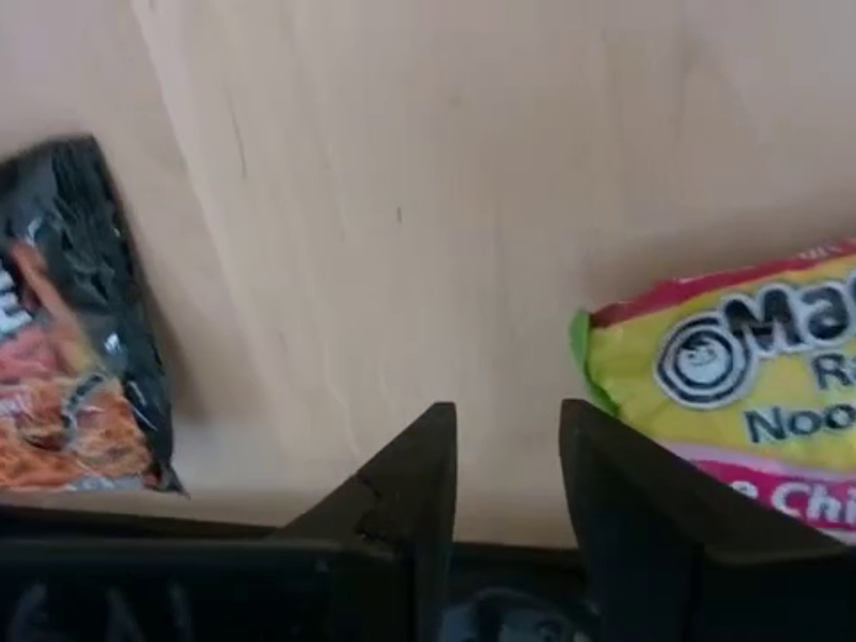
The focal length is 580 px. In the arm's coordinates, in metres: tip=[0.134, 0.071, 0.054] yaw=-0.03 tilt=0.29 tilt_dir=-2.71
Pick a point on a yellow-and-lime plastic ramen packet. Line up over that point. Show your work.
Yellow-and-lime plastic ramen packet: pixel (814, 368)
Spot straight below the gripper: (546, 286)
Error right in the image ≈ 0.062 m
Error up in the image ≈ 0.001 m
Image right, in the arm's axes = (cos(yaw), sin(yaw)) = (cos(-0.03), sin(-0.03)) = (1.000, -0.030)
Image up, in the arm's axes = (-sin(yaw), cos(yaw)) = (0.030, 1.000)
Move = error right × image right + error up × image up = 0.062 × (1.000, -0.030) + 0.001 × (0.030, 1.000) = (0.062, -0.001) m
New position = tip + move = (0.134, 0.071) + (0.062, -0.001) = (0.196, 0.070) m
Length of the move = √(0.062² + (-0.001)²) = 0.062 m
Lined up before moving (within 0.02 m)? 0.062 ≥ 0.02, so no
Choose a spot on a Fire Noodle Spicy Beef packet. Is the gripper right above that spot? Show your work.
Fire Noodle Spicy Beef packet: pixel (25, 402)
Spot straight below the gripper: (546, 286)
Error right in the image ≈ -0.168 m
Error up in the image ≈ -0.048 m
Image right, in the arm's axes = (cos(yaw), sin(yaw)) = (cos(-0.03), sin(-0.03)) = (1.000, -0.030)
Image up, in the arm's axes = (-sin(yaw), cos(yaw)) = (0.030, 1.000)
Move = error right × image right + error up × image up = -0.168 × (1.000, -0.030) + (-0.048) × (0.030, 1.000) = (-0.169, -0.043) m
New position = tip + move = (0.134, 0.071) + (-0.169, -0.043) = (-0.035, 0.028) m
Length of the move = √((-0.169)² + (-0.043)²) = 0.174 m
Lined up (within 0.02 m)? 0.174 ≥ 0.02, so no
